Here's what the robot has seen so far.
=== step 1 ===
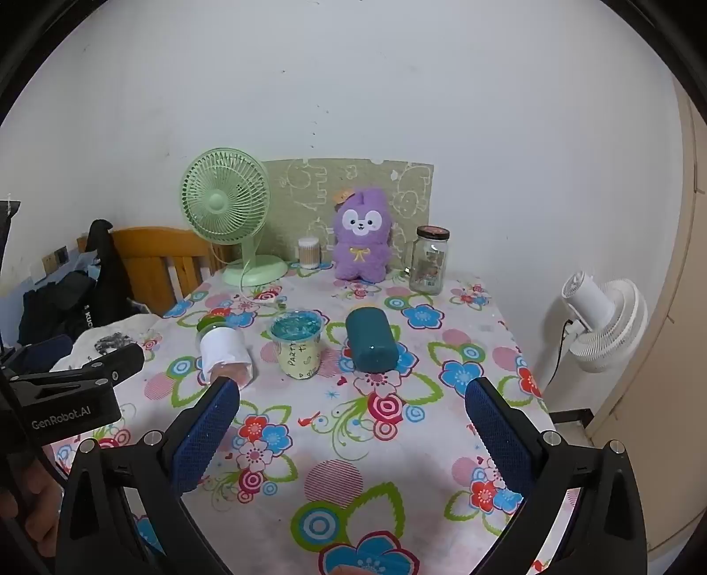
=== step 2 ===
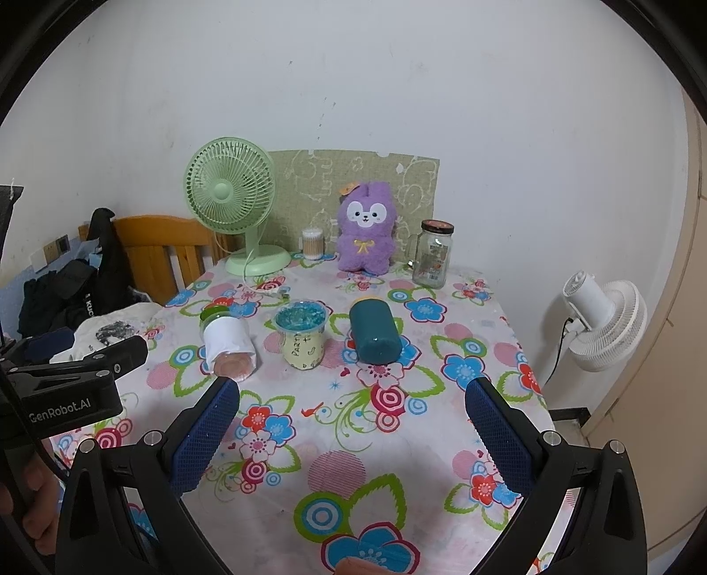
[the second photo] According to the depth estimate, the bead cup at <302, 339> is thirty-four centimetres from the camera.
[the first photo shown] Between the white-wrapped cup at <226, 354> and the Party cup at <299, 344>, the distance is ten centimetres.
